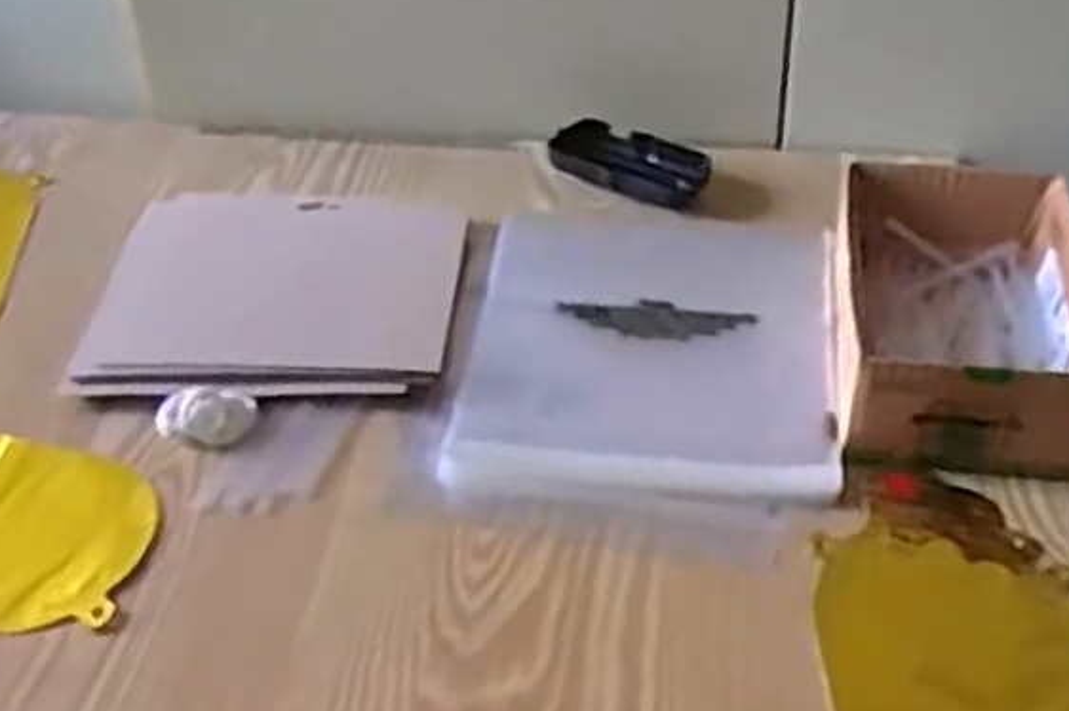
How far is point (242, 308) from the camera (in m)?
0.743
